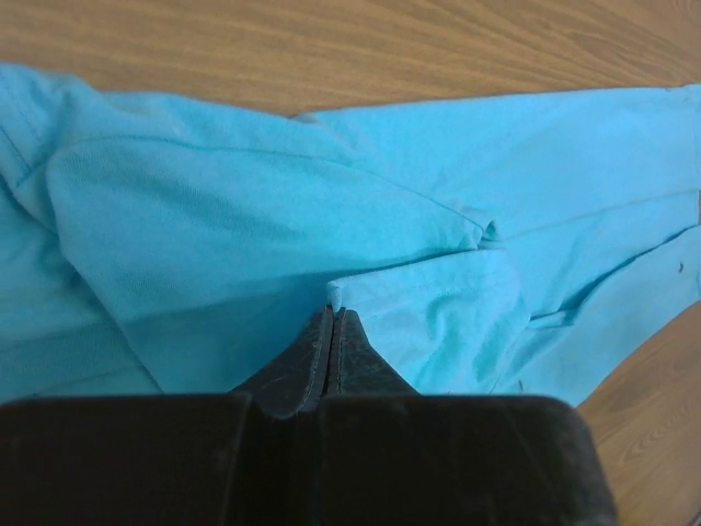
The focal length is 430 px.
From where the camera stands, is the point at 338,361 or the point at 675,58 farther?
the point at 675,58

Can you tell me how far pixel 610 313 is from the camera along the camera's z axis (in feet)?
1.193

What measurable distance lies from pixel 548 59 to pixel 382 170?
0.567 ft

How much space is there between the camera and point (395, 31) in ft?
0.678

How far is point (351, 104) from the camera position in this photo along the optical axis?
0.641 feet

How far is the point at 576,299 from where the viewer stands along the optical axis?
32.9cm

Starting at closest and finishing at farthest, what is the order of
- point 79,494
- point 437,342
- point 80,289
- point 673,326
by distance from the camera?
point 79,494, point 80,289, point 437,342, point 673,326

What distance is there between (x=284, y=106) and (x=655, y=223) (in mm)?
395

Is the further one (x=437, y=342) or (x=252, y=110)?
(x=437, y=342)

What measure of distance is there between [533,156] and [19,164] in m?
0.264

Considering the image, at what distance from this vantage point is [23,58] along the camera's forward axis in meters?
0.126

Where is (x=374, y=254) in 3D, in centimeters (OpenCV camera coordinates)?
(1.0, -0.7, 20.4)

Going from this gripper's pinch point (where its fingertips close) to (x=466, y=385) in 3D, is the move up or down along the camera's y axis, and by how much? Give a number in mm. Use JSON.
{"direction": "down", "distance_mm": 50}

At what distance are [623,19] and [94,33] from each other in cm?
38.4

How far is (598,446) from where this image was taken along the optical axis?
1.288 ft

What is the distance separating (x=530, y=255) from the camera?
28.7cm

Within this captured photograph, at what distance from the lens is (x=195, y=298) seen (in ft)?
0.511

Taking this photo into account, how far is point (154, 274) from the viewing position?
14.5 cm

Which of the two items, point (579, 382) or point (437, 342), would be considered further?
point (579, 382)

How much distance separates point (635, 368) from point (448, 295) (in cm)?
31.8

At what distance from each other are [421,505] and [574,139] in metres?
0.328

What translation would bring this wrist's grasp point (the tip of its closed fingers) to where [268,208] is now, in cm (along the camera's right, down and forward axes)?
(-2.7, -3.9, 1.6)

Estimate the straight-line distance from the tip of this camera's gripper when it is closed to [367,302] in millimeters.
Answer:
48

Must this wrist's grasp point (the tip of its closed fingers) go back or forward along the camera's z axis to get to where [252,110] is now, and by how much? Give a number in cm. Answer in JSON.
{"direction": "forward", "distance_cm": 1.9}

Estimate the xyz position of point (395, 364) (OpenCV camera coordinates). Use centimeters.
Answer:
(2.0, 4.6, 20.7)

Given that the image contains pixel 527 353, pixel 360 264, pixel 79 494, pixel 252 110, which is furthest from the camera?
pixel 527 353

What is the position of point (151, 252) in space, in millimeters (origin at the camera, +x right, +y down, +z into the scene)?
(-68, -6, 143)
